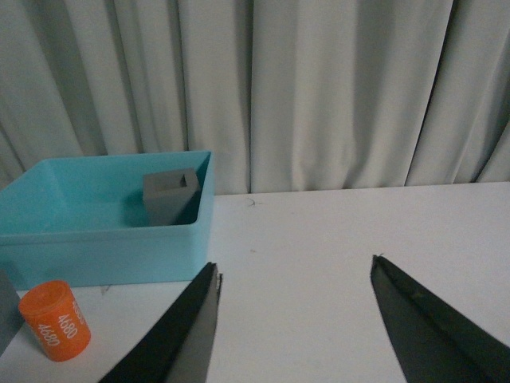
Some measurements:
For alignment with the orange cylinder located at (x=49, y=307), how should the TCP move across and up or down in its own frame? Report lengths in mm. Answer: left 217 mm, then down 188 mm
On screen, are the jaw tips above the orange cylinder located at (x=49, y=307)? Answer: yes
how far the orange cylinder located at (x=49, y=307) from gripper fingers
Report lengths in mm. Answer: 321 mm
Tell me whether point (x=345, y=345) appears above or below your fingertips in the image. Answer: below
